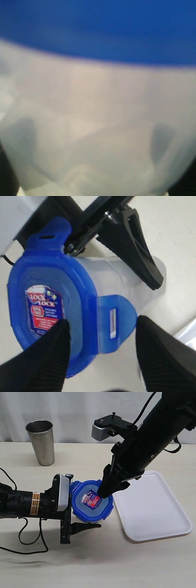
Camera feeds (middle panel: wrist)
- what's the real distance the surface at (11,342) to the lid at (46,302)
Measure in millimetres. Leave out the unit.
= 289
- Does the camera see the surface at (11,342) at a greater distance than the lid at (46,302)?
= yes
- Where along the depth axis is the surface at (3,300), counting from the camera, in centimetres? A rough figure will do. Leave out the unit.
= 37
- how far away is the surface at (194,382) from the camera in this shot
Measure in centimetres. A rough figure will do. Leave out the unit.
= 5
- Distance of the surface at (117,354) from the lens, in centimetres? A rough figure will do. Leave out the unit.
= 31
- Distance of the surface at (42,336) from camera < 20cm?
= yes
